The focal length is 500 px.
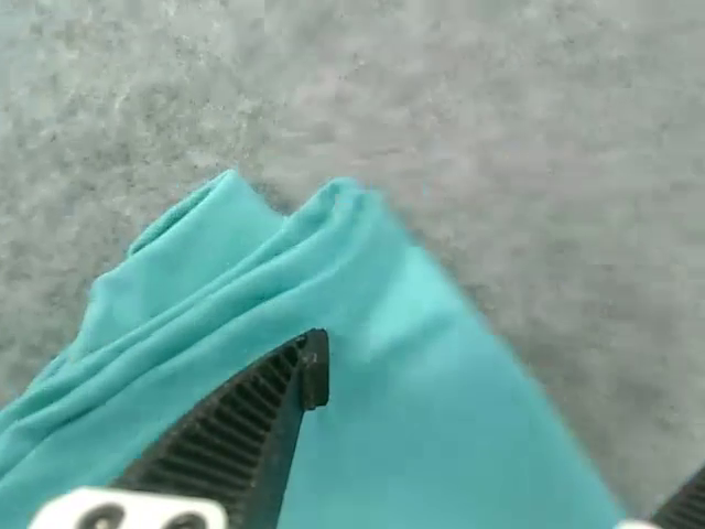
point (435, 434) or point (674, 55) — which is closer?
point (435, 434)

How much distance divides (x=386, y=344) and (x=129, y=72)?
115 mm

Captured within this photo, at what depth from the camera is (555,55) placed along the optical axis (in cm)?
17.4

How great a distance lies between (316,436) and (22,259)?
0.330 feet

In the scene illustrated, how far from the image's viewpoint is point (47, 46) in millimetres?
152

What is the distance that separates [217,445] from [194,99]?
11.2 cm

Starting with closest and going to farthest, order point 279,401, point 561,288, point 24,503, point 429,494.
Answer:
1. point 279,401
2. point 24,503
3. point 429,494
4. point 561,288

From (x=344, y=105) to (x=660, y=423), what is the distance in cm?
15.0

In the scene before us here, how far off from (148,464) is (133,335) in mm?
57

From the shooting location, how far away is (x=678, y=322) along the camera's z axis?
172 millimetres

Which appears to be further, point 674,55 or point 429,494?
point 674,55

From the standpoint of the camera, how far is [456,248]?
164 millimetres

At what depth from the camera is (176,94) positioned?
15.6cm

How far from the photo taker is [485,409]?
0.480 feet

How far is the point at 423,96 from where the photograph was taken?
0.547 ft

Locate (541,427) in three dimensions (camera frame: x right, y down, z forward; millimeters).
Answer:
(53, 48, 147)

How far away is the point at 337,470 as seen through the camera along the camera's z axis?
0.144 m

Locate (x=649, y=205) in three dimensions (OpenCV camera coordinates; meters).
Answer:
(0.100, -0.021, 0.174)

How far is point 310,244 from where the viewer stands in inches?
5.26

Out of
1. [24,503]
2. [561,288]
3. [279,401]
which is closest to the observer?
[279,401]

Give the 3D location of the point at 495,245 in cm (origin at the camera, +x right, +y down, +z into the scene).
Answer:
(4.4, -0.7, 16.6)

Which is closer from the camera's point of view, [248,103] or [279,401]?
[279,401]

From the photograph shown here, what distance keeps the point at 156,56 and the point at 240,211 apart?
0.207 feet
